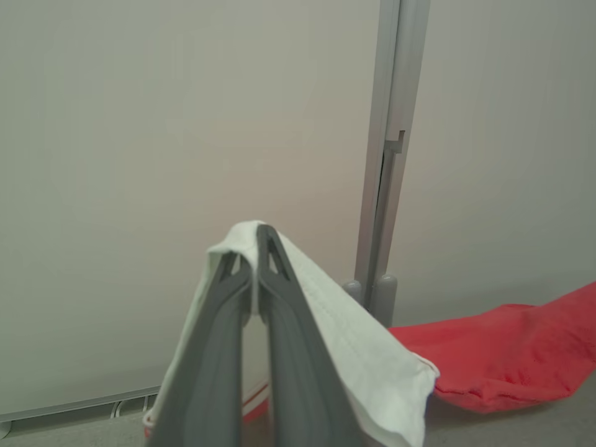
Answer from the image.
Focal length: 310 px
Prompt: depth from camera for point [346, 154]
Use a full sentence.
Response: Point [346, 154] appears at a camera distance of 18.0 inches.

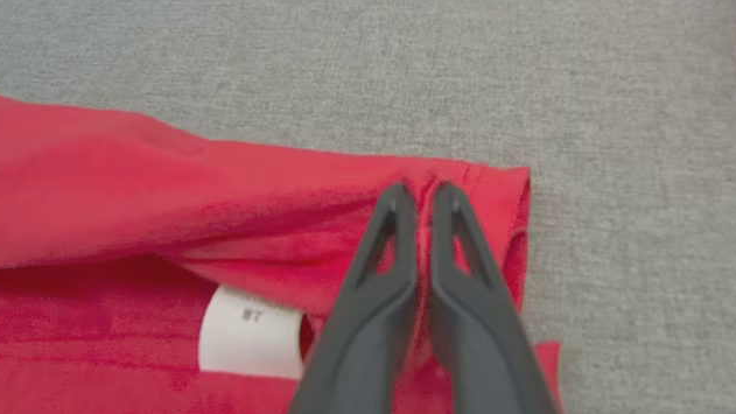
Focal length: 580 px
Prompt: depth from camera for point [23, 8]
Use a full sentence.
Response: Point [23, 8] appears at a camera distance of 10.4 inches.

